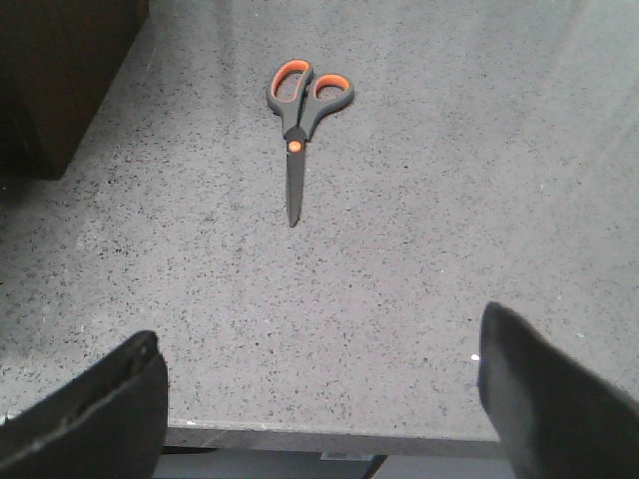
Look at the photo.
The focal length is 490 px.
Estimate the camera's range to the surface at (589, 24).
60.0 cm

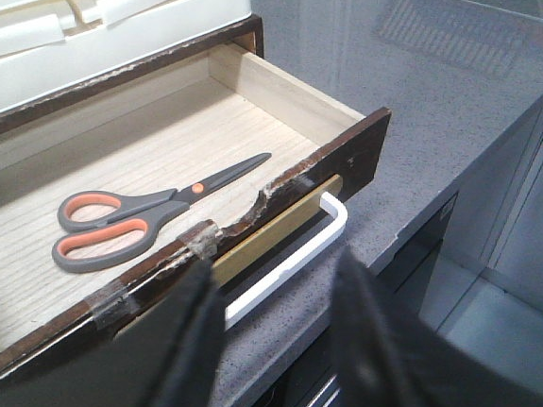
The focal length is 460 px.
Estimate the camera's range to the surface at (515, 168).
102.2 cm

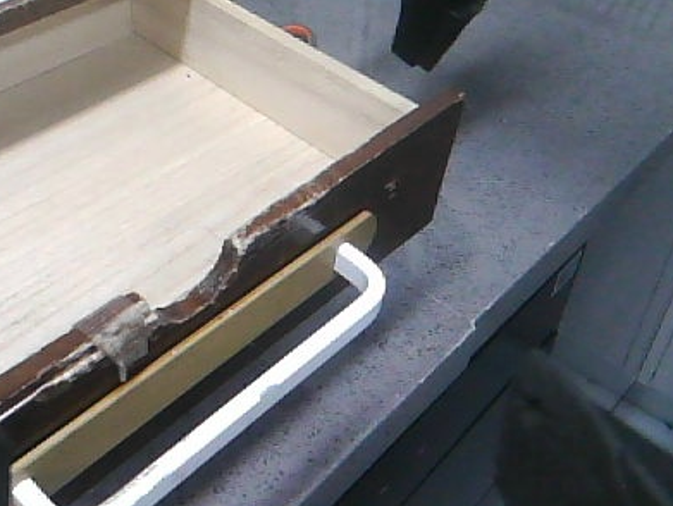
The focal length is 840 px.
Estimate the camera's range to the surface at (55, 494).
29.5 cm

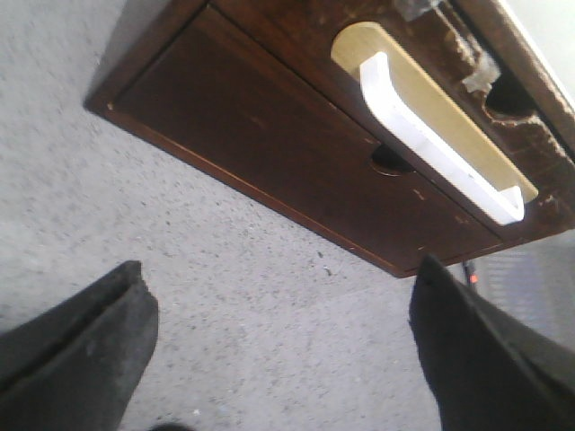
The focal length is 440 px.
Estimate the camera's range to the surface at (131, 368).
9.9 cm

